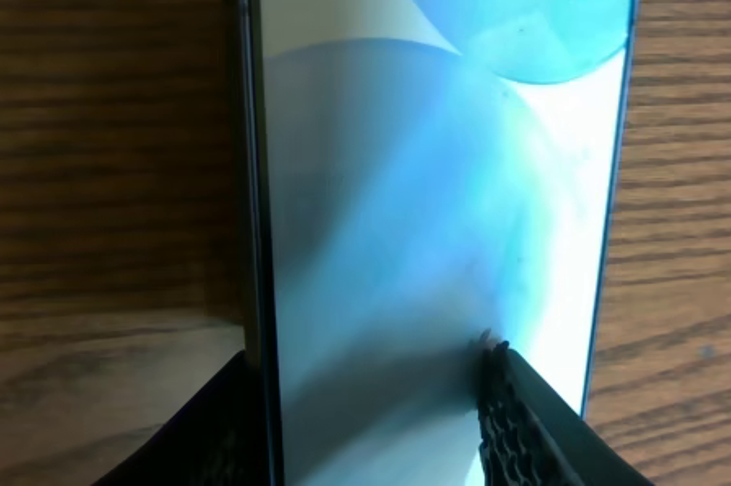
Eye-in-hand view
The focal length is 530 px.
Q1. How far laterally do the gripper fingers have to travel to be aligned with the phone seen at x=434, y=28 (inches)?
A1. Right by 0.4 in

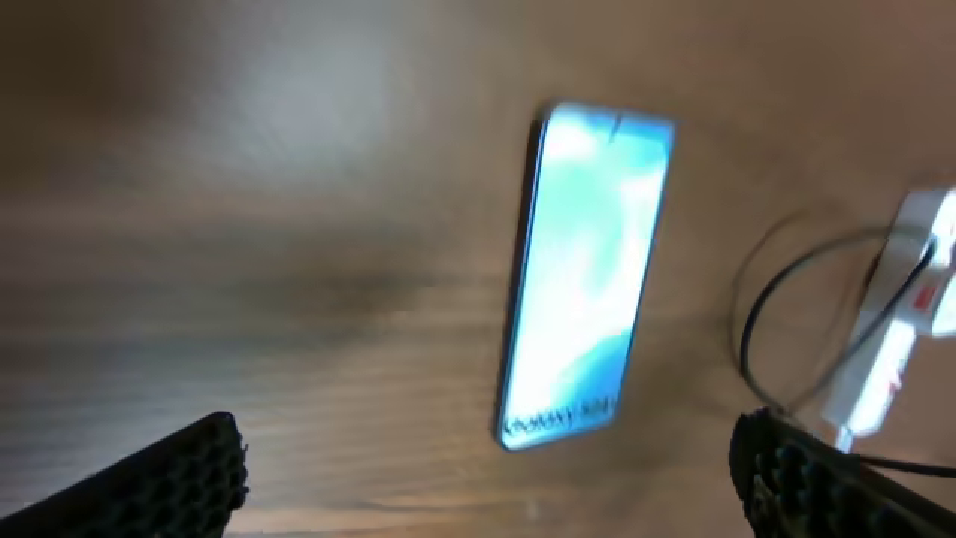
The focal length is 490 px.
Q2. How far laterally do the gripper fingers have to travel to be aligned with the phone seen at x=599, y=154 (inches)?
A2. Right by 2.1 in

